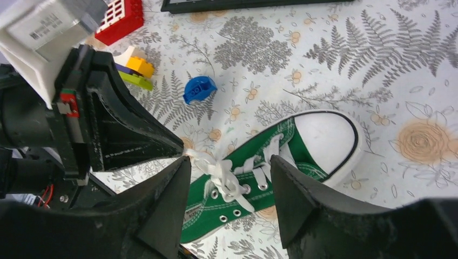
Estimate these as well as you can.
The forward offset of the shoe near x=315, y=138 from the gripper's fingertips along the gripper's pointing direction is 65 mm.
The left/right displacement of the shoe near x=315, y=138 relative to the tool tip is 86 mm to the right.
